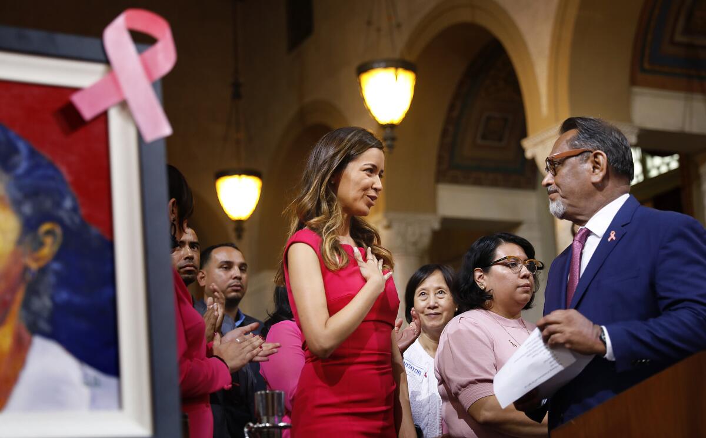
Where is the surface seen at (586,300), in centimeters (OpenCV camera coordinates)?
(69, 24, 243)

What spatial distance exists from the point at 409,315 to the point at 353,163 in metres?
2.25

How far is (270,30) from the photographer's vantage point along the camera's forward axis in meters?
14.1

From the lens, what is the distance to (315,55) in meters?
12.4

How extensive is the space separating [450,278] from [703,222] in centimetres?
440

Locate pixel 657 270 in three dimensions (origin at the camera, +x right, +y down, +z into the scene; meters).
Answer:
(0.85, 0.14, 2.31)

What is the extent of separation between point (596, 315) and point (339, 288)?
0.76 meters

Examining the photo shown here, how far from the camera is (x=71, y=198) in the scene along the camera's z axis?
136 centimetres

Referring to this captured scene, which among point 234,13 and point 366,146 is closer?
point 366,146

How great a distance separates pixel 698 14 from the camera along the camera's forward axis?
7.87 m

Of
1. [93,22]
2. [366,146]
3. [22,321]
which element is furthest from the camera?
[93,22]

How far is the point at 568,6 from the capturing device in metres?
7.47

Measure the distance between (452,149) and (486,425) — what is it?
733 centimetres

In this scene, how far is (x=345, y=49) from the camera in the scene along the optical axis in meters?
11.5

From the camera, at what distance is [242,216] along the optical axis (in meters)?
9.48

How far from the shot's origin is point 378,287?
2.40 metres

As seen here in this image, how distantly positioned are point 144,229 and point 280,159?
11.8m

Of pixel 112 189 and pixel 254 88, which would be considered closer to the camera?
pixel 112 189

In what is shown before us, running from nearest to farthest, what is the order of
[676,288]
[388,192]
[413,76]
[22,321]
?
[22,321], [676,288], [413,76], [388,192]

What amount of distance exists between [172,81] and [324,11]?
133 inches

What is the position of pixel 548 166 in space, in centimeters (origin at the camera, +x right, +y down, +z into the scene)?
(66, -18, 277)

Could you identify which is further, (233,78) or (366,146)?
(233,78)

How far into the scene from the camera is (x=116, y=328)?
1.33 m
